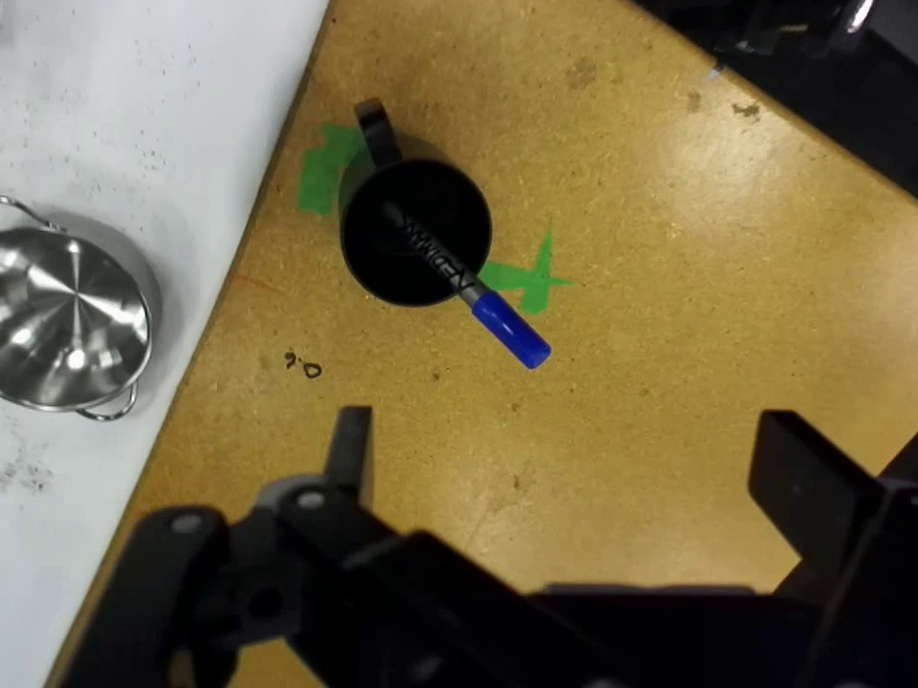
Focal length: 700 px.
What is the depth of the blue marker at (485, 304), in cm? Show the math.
Actual size ≈ 12.2 cm
Opposite edges: (386, 204), (542, 361)
Apparent size = √((542 - 386)² + (361 - 204)²) = 221 px
Distance from the camera = focal length · actual size / apparent size = 700 · 12.2 / 221 = 38.6 cm
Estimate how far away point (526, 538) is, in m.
0.616
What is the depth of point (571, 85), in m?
0.450
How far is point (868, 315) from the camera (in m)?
0.559
